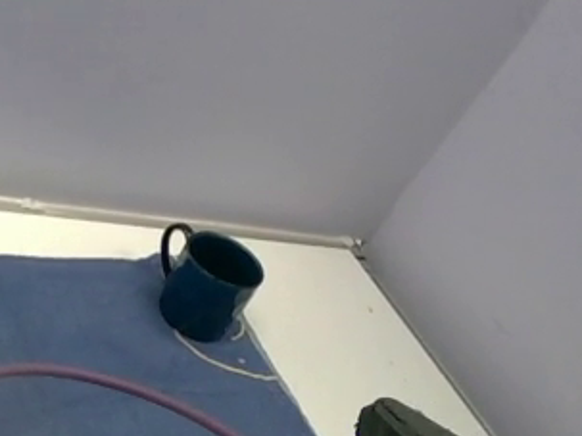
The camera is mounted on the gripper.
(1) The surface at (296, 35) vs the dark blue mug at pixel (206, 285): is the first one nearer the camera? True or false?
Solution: false
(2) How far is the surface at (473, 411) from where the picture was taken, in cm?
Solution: about 96.6 centimeters
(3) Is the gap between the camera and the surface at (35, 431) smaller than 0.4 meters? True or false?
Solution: false
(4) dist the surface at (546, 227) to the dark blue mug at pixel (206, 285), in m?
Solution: about 0.472 meters
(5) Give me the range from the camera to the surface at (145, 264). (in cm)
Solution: about 83.2 centimeters
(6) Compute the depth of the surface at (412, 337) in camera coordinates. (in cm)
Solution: about 103.5 centimeters
